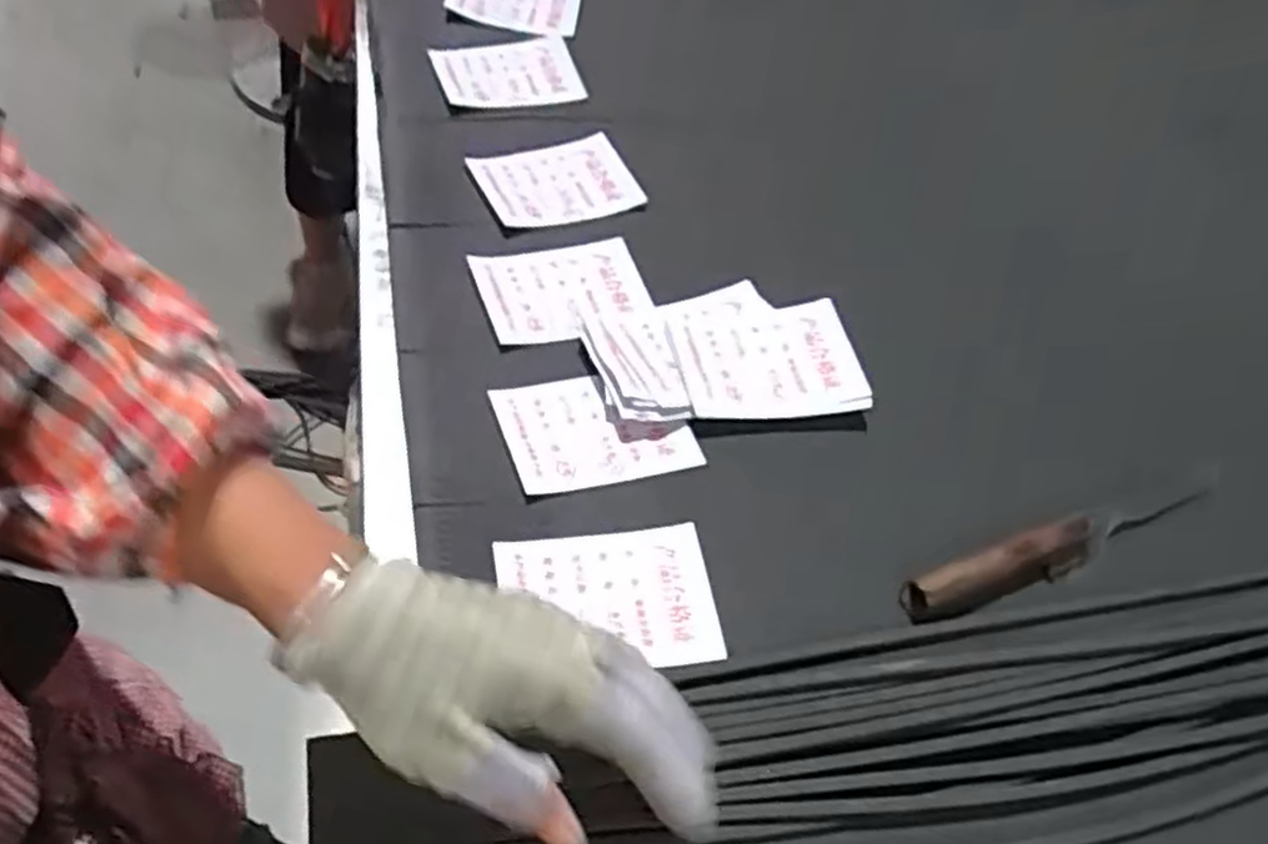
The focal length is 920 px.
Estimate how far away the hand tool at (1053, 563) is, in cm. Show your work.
Opposite edges: (901, 607), (1205, 494)
Physical size across the view ≈ 16.9 cm
Apparent size = √((1205 - 901)² + (607 - 494)²) = 324 px
Distance from the camera = focal length × physical size / apparent size = 920 × 16.9 / 324 = 48.0 cm
